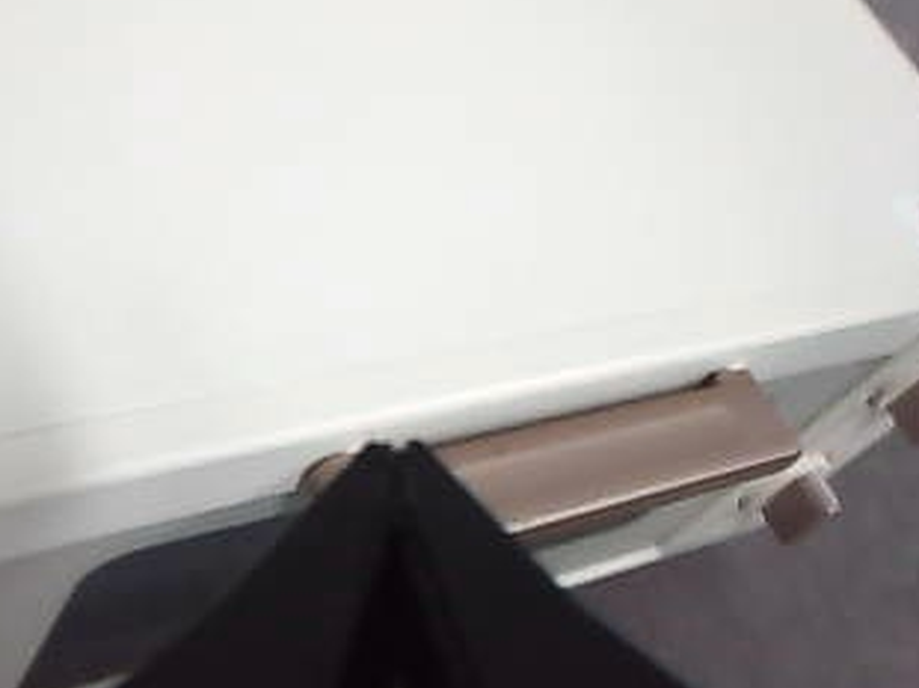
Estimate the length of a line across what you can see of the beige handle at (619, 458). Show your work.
True size ≈ 2.6 cm
Edges: (607, 408), (633, 512)
Size in pixels = √((633 − 607)² + (512 − 408)²) = 107 px
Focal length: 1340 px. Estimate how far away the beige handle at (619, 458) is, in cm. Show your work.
Distance = focal length × true size / size in pixels = 1340 × 2.6 / 107 = 32.6 cm
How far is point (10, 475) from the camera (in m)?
0.25
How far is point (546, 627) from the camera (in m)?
0.09
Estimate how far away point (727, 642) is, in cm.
54.2
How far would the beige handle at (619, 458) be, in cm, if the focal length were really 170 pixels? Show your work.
Distance = focal length × true size / size in pixels = 170 × 2.6 / 107 = 4.1 cm
